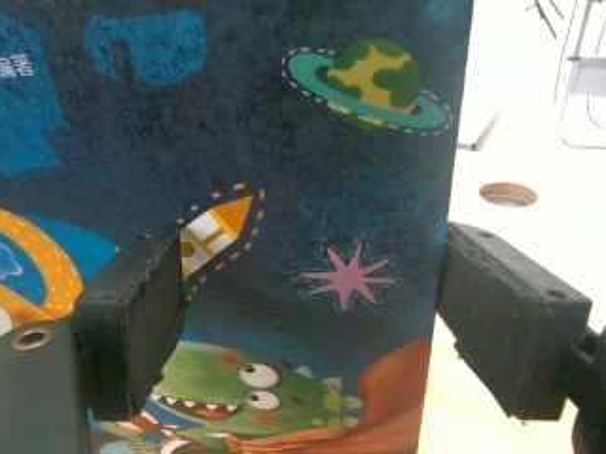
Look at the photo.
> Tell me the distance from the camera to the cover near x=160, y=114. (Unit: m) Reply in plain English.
Approximately 0.085 meters.
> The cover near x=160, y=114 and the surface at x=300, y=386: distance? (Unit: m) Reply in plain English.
Somewhere around 0.089 meters.
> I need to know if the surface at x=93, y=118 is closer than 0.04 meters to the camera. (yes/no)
no
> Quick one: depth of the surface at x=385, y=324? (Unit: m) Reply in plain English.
0.103 meters.
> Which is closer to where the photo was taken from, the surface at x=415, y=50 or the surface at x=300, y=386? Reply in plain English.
The surface at x=415, y=50 is closer to the camera.
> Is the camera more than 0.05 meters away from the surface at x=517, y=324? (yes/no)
yes
